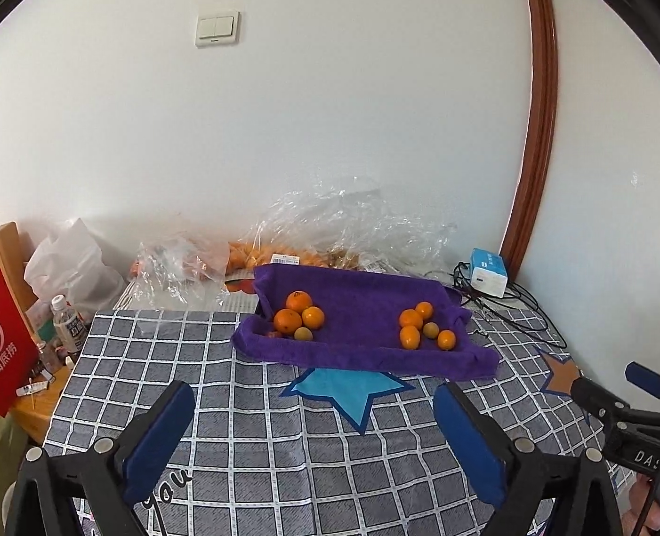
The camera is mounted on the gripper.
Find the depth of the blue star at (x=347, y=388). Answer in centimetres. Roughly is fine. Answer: 35 centimetres from the camera.
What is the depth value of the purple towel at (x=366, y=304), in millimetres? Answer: Maybe 507 millimetres.
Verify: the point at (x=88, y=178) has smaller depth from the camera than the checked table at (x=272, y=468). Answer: No
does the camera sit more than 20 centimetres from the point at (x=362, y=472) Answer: Yes
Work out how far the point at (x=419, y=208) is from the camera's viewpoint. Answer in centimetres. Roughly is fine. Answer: Depth: 67 centimetres.
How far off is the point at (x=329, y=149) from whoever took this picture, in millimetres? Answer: I'd estimate 584 millimetres.
